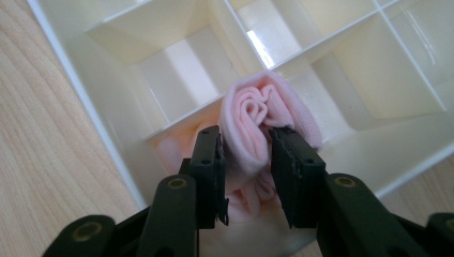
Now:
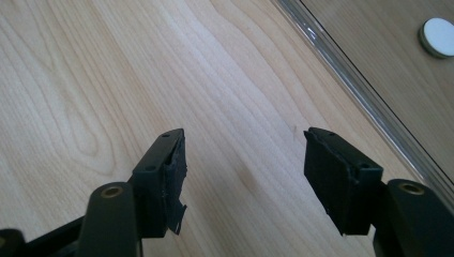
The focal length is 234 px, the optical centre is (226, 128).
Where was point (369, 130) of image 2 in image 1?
out of view
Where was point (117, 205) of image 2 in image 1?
on the gripper
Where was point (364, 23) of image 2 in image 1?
out of view
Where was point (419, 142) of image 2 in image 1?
out of view
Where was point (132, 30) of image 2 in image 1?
out of view
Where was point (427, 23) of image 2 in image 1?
out of view
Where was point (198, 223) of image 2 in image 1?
out of view
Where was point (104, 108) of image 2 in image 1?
out of view
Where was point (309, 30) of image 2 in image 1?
out of view
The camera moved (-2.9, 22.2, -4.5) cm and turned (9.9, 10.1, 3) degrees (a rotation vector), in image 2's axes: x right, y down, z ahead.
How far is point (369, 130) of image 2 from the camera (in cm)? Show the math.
Match in image 1: out of view, so can't triangulate
Estimated depth: about 15.9 cm
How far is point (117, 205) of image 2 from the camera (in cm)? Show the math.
Match in image 1: it moves with the camera, so can't triangulate
Estimated depth: about 6.0 cm
